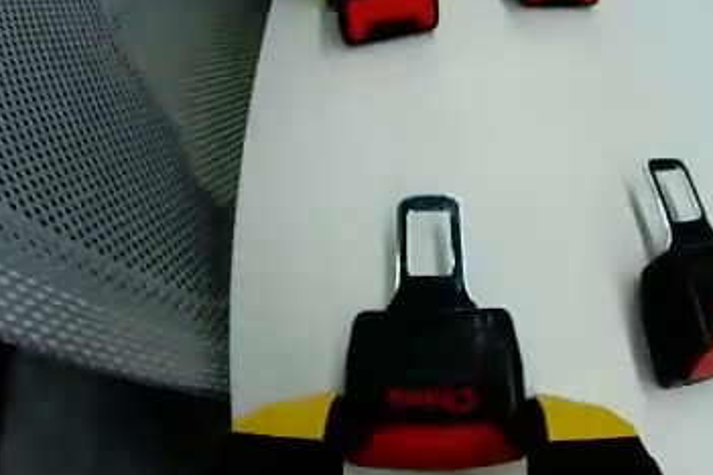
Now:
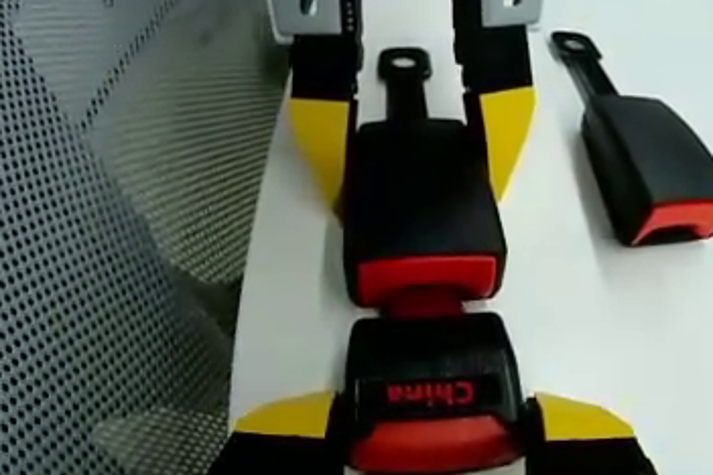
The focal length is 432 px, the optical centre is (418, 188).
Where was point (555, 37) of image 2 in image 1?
out of view
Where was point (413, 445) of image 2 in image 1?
moved
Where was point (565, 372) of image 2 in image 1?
[486, 69]
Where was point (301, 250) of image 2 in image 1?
[302, 26]
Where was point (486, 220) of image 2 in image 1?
out of view
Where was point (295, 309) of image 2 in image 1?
[298, 53]
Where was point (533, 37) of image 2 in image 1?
out of view
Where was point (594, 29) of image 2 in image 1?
out of view
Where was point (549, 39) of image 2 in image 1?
out of view
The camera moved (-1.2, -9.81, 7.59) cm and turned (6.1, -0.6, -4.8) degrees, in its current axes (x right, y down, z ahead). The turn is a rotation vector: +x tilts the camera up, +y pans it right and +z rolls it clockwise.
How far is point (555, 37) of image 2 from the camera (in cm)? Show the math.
Match in image 1: out of view, so can't triangulate
Depth: about 25.2 cm
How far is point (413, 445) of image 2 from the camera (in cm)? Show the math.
Match in image 1: it moved, so can't triangulate
Depth: about 9.7 cm
